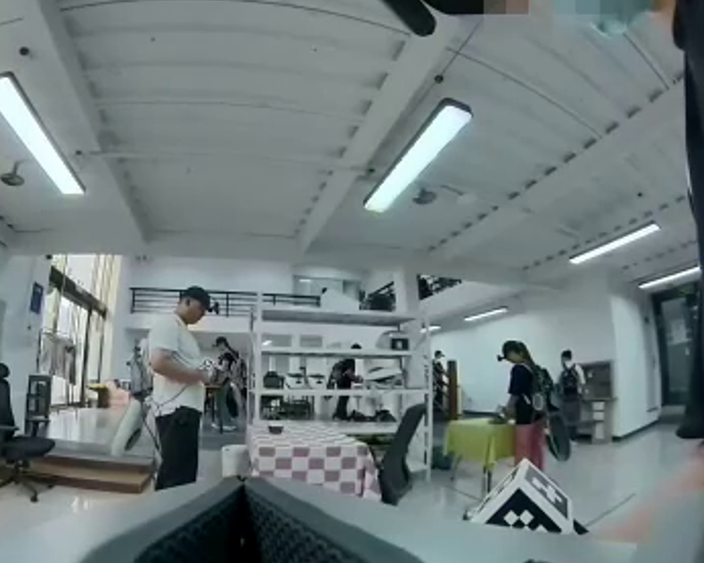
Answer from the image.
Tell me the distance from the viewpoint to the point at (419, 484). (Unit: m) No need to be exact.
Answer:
3.24 meters
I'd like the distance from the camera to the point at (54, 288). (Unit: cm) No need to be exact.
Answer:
361 centimeters
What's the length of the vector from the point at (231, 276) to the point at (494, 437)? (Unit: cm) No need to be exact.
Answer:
474 centimeters
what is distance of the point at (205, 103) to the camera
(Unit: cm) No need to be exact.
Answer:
189 centimeters
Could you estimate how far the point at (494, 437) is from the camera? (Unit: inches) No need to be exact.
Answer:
118 inches
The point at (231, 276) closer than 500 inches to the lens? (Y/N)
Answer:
Y
